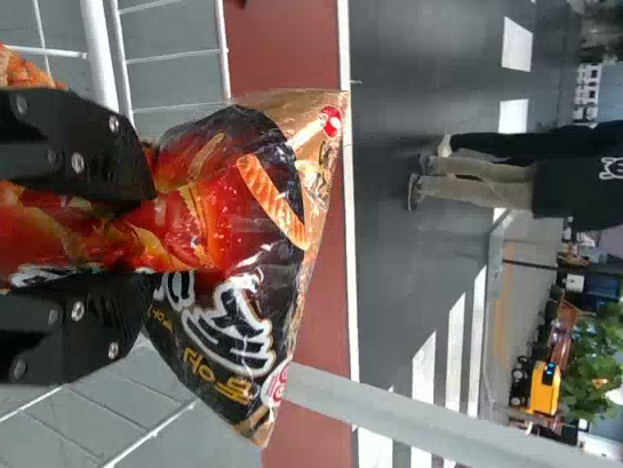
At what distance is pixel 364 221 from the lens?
2.697m

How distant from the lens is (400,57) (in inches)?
110.52

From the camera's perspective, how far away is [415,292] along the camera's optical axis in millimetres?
3432

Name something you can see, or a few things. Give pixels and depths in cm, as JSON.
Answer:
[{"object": "bag", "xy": [242, 340], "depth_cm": 16.8}]

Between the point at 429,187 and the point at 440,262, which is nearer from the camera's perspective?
the point at 429,187

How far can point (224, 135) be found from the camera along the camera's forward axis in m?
0.175

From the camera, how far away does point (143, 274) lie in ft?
0.556

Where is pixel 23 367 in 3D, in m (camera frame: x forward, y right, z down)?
(0.115, -0.074, 0.035)

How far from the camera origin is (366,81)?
8.309ft

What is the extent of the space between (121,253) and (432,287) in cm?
372.7

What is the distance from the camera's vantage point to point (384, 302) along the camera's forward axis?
3.040m

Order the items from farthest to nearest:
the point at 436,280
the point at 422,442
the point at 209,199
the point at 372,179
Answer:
the point at 436,280
the point at 372,179
the point at 422,442
the point at 209,199

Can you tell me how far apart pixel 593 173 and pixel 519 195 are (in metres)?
0.421

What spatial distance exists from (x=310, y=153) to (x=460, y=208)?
408.5cm

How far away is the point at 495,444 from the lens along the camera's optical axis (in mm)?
188

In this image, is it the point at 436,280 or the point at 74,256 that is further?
the point at 436,280

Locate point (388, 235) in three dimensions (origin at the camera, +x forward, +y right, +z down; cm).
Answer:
(296.5, 50.1, 0.7)

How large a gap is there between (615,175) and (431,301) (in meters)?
1.639
